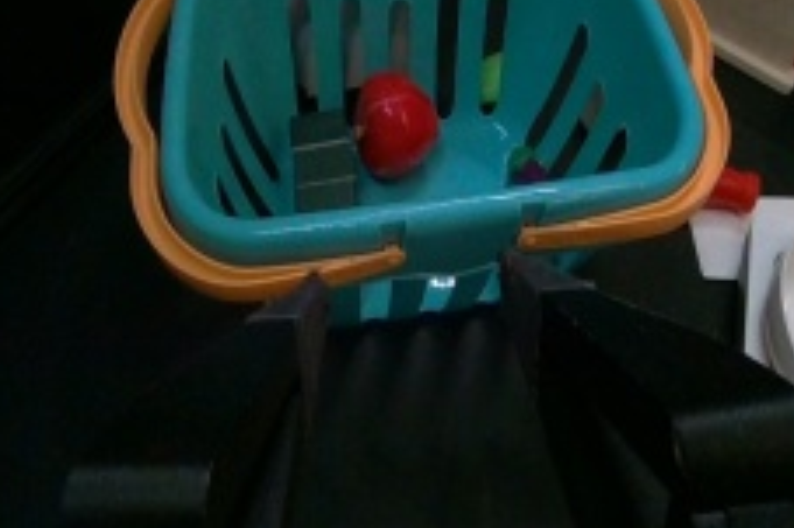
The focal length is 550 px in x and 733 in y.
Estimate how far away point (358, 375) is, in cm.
31.7
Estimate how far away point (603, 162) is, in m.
0.31
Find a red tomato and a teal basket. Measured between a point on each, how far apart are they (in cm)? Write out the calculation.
Red tomato: at (397, 127), depth ≈ 34.9 cm
Teal basket: at (285, 1), depth ≈ 33.3 cm
Gap across the image ≈ 8.8 cm
Depth gap = 34.9 - 33.3 = 1.6 cm
Distance = √(gap across the image² + depth gap²) = √(8.8² + 1.6²) = 8.9 cm
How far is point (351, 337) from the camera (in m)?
0.33
